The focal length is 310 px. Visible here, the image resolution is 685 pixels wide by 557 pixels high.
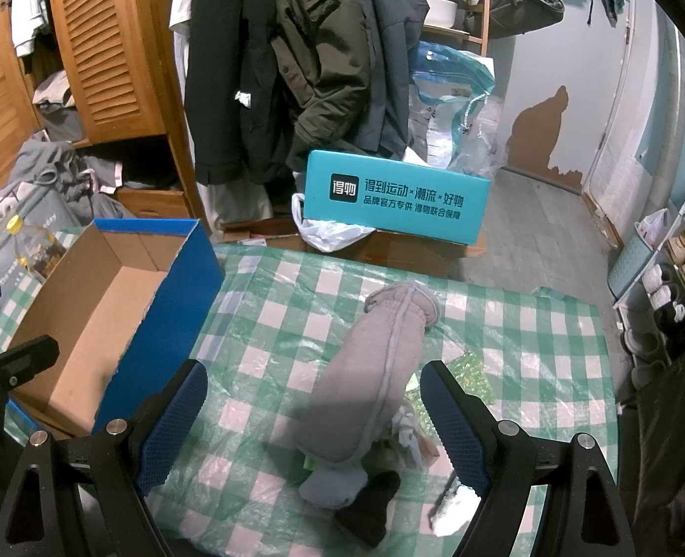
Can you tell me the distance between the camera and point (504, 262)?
0.998 m

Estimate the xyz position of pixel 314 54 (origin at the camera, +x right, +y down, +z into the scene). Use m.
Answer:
(-0.048, -0.471, 0.513)

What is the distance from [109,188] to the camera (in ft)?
2.729

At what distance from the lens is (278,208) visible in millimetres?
939

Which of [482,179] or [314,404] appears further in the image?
[482,179]

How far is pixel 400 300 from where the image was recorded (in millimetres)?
333

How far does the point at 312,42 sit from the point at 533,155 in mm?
1412

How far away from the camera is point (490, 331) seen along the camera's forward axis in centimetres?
38.3

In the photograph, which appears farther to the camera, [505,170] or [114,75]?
[505,170]

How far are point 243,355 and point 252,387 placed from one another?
42 millimetres

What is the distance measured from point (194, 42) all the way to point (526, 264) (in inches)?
47.80

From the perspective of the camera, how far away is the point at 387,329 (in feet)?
1.023

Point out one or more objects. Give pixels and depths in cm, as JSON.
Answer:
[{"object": "small black sock", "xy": [372, 509], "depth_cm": 21.7}, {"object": "long grey rolled fleece garment", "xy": [370, 375], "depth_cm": 28.0}, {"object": "pale blue-grey sock", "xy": [328, 489], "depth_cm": 22.2}, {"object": "white crumpled sock", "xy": [452, 509], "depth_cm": 21.6}]

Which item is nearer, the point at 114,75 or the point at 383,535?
the point at 383,535

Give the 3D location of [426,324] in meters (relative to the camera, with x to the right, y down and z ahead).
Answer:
(0.095, 0.050, 0.331)

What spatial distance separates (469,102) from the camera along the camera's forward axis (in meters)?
0.426

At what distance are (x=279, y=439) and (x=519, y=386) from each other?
1.010 feet

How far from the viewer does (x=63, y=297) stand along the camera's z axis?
1.006 ft
